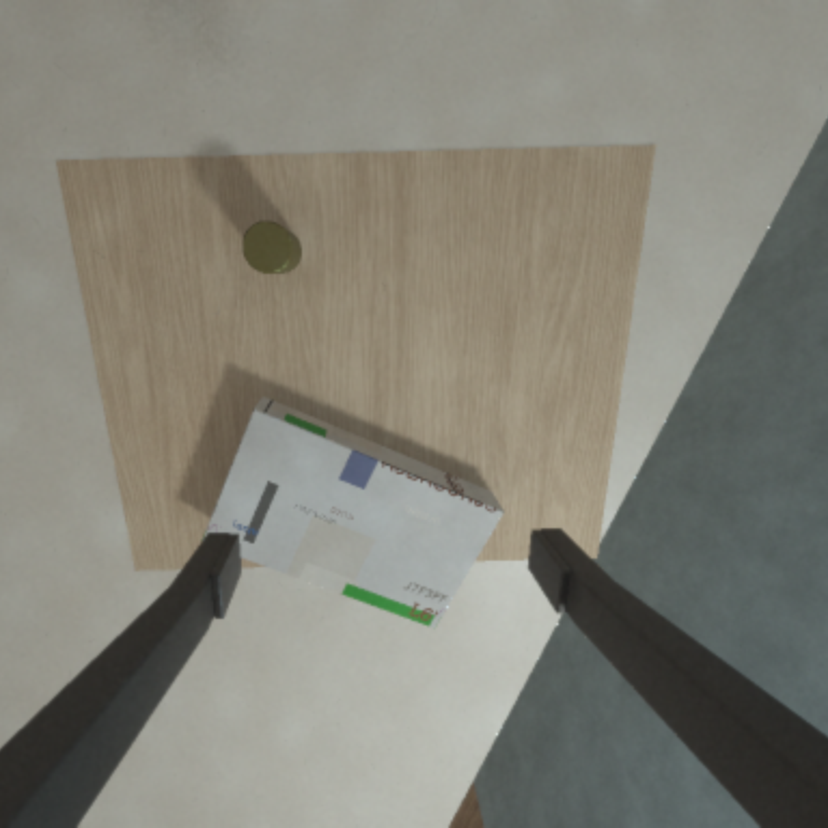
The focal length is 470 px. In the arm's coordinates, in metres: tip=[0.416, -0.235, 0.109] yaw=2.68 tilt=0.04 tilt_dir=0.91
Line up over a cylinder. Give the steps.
Cylinder: at (270, 249)
Spot straight below the gripper: (368, 392)
Gap right in the image ≈ -0.055 m
Gap up in the image ≈ 0.094 m
Image right, in the arm's axes = (cos(yaw), sin(yaw)) = (cos(2.68), sin(2.68)) = (-0.895, 0.445)
Image up, in the arm's axes = (-sin(yaw), cos(yaw)) = (-0.445, -0.895)
Move = gap right · image right + gap up · image up = -0.055 · (-0.895, 0.445) + 0.094 · (-0.445, -0.895) = (0.007, -0.109) m
New position = tip + move = (0.416, -0.235) + (0.007, -0.109) = (0.423, -0.344) m
Distance to move = √(0.007² + (-0.109)²) = 0.109 m
Already lined up (within 0.02 m)? 0.109 ≥ 0.02, so no
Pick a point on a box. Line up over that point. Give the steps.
Box: at (352, 514)
Spot straight below the gripper: (368, 392)
Gap right in the image ≈ -0.012 m
Gap up in the image ≈ -0.079 m
Image right, in the arm's axes = (cos(yaw), sin(yaw)) = (cos(2.68), sin(2.68)) = (-0.895, 0.445)
Image up, in the arm's axes = (-sin(yaw), cos(yaw)) = (-0.445, -0.895)
Move = gap right · image right + gap up · image up = -0.012 · (-0.895, 0.445) + (-0.079) · (-0.445, -0.895) = (0.046, 0.065) m
New position = tip + move = (0.416, -0.235) + (0.046, 0.065) = (0.462, -0.170) m
Distance to move = √(0.046² + 0.065²) = 0.080 m
Already lined up (within 0.02 m)? 0.080 ≥ 0.02, so no
